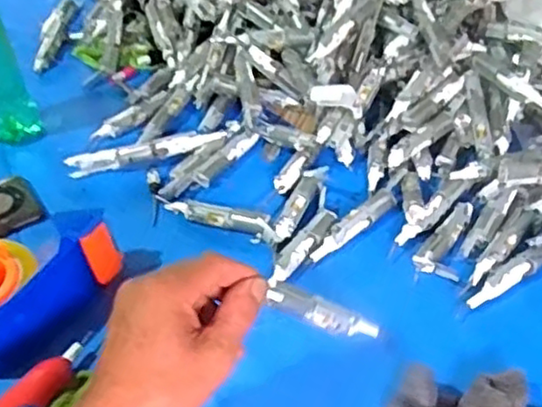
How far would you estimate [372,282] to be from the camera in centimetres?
57.6

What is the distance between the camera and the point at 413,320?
0.540 meters

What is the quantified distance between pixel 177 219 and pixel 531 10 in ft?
1.431

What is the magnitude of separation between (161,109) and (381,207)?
28.4 centimetres

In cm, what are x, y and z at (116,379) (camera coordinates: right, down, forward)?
(-8.6, 9.9, 38.0)

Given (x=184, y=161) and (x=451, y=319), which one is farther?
(x=184, y=161)

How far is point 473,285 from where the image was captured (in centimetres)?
54.8

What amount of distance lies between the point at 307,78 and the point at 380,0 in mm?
115

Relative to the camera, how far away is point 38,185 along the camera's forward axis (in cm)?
70.4

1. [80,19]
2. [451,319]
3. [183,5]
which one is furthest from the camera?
[80,19]

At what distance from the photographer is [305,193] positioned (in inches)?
25.75

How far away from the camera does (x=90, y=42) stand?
86.7cm

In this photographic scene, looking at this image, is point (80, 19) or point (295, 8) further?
point (80, 19)

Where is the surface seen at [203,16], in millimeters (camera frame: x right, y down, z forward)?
(-76, -216, 827)

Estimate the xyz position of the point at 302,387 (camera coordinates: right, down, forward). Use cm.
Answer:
(2.3, 13.8, 49.8)

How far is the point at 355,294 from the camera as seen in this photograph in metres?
0.570

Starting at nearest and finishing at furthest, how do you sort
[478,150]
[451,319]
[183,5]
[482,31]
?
[451,319]
[478,150]
[482,31]
[183,5]

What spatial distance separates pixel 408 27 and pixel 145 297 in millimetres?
456

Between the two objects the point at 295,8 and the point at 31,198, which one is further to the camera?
the point at 295,8

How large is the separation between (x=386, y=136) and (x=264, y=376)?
292mm

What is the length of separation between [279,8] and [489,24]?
9.28 inches

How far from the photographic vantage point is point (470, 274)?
0.560m

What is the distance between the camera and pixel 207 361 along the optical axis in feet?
1.296
